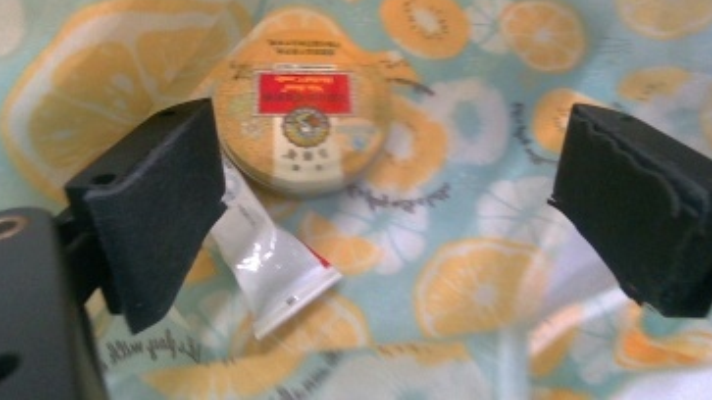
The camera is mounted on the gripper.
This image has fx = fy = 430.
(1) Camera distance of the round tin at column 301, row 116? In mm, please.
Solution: 167
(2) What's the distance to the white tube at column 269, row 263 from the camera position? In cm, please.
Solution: 15.0
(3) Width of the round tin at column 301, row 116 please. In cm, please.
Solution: 7.2
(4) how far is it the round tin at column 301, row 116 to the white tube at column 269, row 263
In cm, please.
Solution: 5.7
